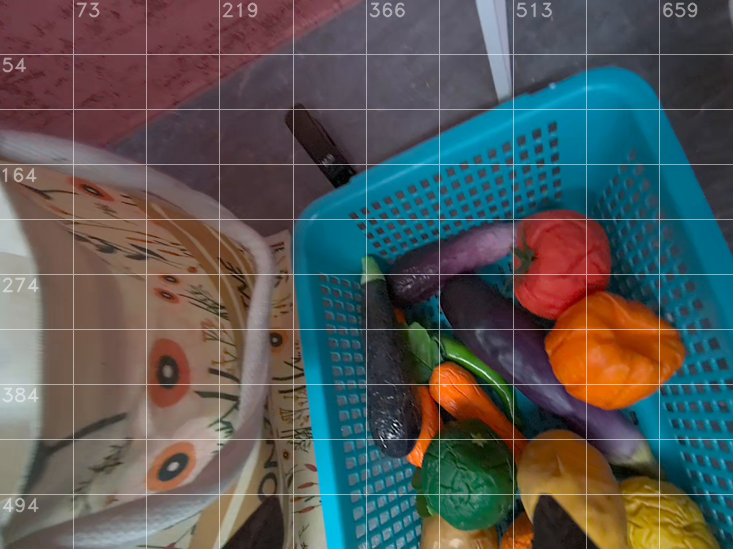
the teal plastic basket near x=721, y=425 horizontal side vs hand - Right
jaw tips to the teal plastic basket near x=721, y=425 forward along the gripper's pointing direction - 9.2 centimeters
